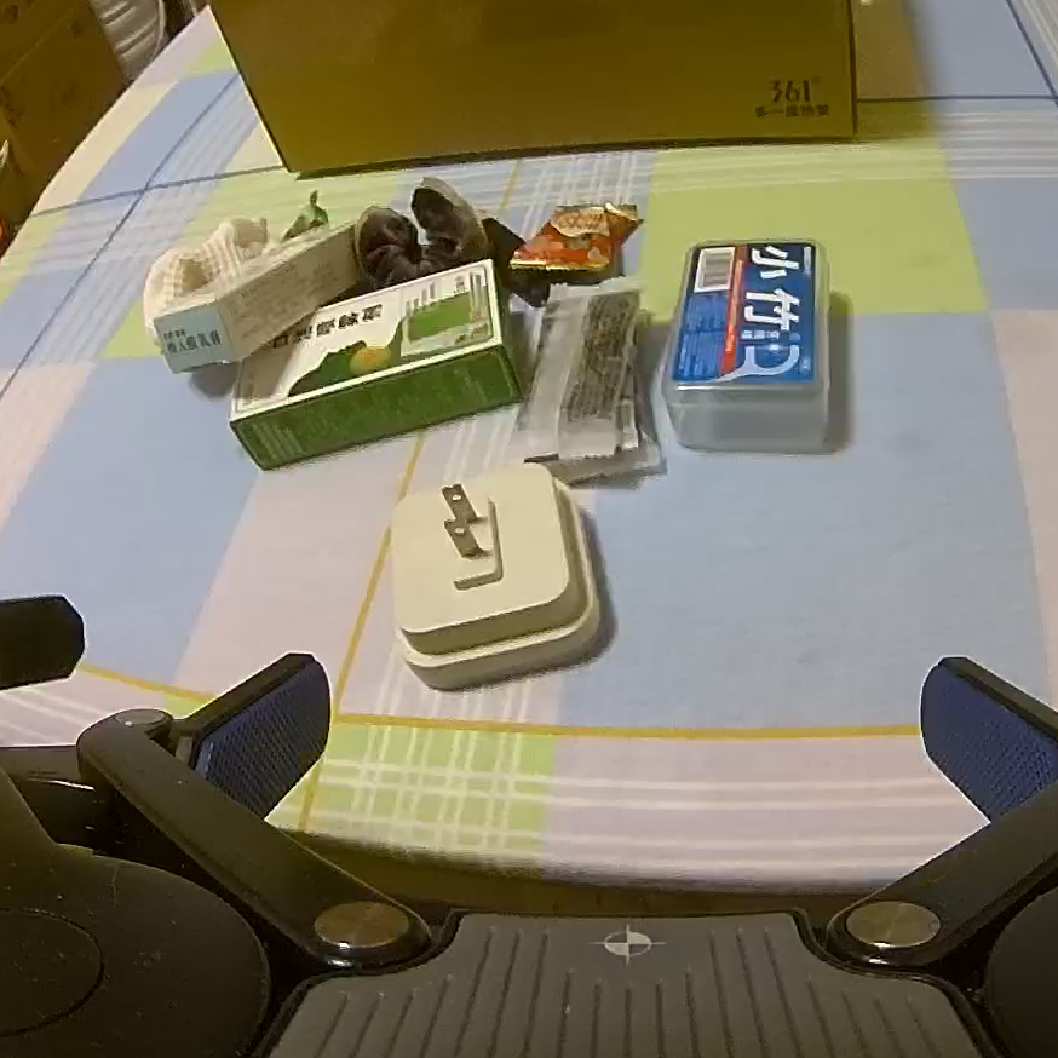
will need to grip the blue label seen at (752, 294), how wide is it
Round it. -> 2 inches
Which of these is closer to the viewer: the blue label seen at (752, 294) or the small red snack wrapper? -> the blue label
